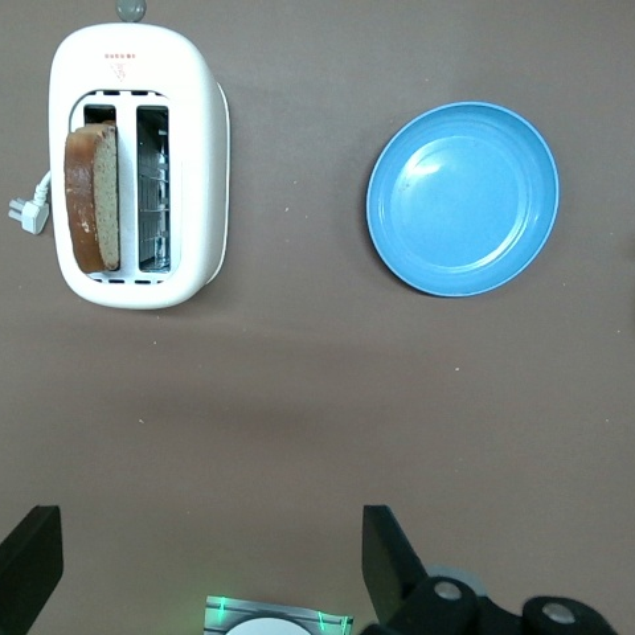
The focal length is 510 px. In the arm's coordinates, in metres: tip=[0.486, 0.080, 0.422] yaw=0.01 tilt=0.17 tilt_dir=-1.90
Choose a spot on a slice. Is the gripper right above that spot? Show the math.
Slice: at (90, 146)
Going straight down, the gripper lands at: (258, 286)
Error right in the picture ≈ -0.102 m
Error up in the picture ≈ 0.134 m
Picture right, in the arm's axes = (cos(yaw), sin(yaw)) = (cos(0.01), sin(0.01)) = (1.000, 0.010)
Picture up, in the arm's axes = (-sin(yaw), cos(yaw)) = (-0.010, 1.000)
Move = error right * picture right + error up * picture up = -0.102 * (1.000, 0.010) + 0.134 * (-0.010, 1.000) = (-0.103, 0.133) m
Goal = tip + move = (0.486, 0.080) + (-0.103, 0.133) = (0.383, 0.213) m
Length of the move = sqrt((-0.103)^2 + 0.133^2) = 0.168 m
Lined up (within 0.02 m)? 0.168 >= 0.02, so no
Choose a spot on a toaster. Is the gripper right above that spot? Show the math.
Toaster: at (140, 80)
Going straight down, the gripper lands at: (258, 286)
Error right in the picture ≈ -0.080 m
Error up in the picture ≈ 0.186 m
Picture right, in the arm's axes = (cos(yaw), sin(yaw)) = (cos(0.01), sin(0.01)) = (1.000, 0.010)
Picture up, in the arm's axes = (-sin(yaw), cos(yaw)) = (-0.010, 1.000)
Move = error right * picture right + error up * picture up = -0.080 * (1.000, 0.010) + 0.186 * (-0.010, 1.000) = (-0.082, 0.185) m
Goal = tip + move = (0.486, 0.080) + (-0.082, 0.185) = (0.404, 0.265) m
Length of the move = sqrt((-0.082)^2 + 0.185^2) = 0.202 m
Lined up (within 0.02 m)? 0.202 >= 0.02, so no
